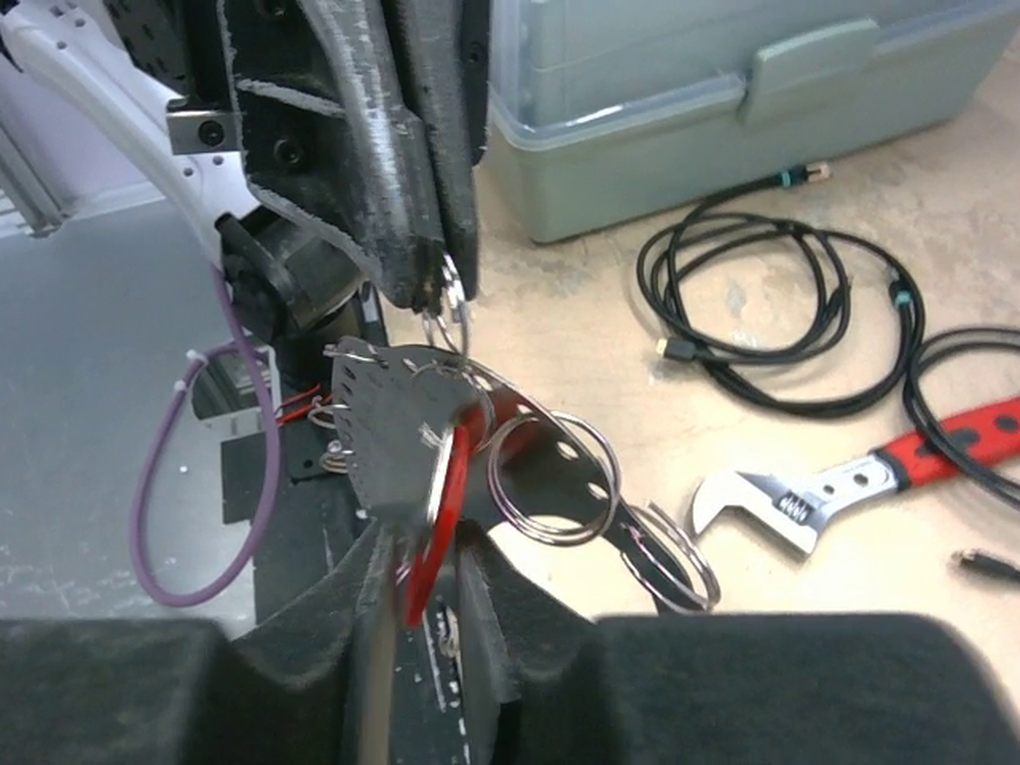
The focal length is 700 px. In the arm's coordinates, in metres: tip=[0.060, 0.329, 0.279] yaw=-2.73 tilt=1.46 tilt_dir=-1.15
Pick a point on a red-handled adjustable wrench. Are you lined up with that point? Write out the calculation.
Red-handled adjustable wrench: pixel (1006, 429)
Spot straight below the gripper: (504, 743)
Error right in the image: about 0.311 m
Error up in the image: about 0.157 m
Image right, in the arm's axes = (cos(yaw), sin(yaw)) = (cos(-2.73), sin(-2.73)) = (-0.916, -0.400)
Image up, in the arm's axes = (-sin(yaw), cos(yaw)) = (0.400, -0.916)
Move = error right * image right + error up * image up = 0.311 * (-0.916, -0.400) + 0.157 * (0.400, -0.916) = (-0.222, -0.268) m
New position = tip + move = (0.060, 0.329) + (-0.222, -0.268) = (-0.162, 0.061) m
Distance to move = sqrt((-0.222)^2 + (-0.268)^2) = 0.348 m
Lined up (within 0.02 m)? 0.348 >= 0.02, so no
